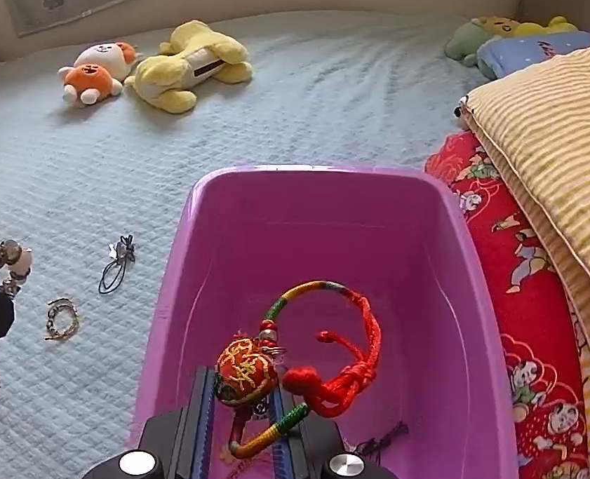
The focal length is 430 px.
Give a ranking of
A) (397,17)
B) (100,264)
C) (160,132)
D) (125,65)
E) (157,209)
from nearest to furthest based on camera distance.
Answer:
(100,264) < (157,209) < (160,132) < (125,65) < (397,17)

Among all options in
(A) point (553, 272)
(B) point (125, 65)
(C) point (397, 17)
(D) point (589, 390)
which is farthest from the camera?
(C) point (397, 17)

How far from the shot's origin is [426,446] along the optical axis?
0.373 m

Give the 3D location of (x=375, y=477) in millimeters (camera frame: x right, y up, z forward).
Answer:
(16, -44, 71)

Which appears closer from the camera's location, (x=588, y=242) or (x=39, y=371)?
(x=588, y=242)

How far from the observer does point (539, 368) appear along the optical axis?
265 mm

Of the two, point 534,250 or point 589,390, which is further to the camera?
point 534,250

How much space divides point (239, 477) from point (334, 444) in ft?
1.189

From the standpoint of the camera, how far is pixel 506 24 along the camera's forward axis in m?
0.950

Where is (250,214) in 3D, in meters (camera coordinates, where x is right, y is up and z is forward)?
(-0.045, 0.025, 0.440)

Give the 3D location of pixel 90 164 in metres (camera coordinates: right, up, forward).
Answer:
(-0.363, 0.143, 0.707)

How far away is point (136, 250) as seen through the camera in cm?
57.8

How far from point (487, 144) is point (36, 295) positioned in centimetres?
60.7

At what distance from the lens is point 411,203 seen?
0.422m

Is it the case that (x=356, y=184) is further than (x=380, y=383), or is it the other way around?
(x=380, y=383)

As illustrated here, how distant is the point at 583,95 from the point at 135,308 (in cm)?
56.0

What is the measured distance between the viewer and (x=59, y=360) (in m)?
0.461

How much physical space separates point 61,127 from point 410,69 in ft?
2.584

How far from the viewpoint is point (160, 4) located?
43.22 inches

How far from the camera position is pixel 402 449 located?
0.404 metres

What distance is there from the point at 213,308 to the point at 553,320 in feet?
1.031

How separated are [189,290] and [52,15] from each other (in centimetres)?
120.8

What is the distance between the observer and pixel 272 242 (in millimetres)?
467
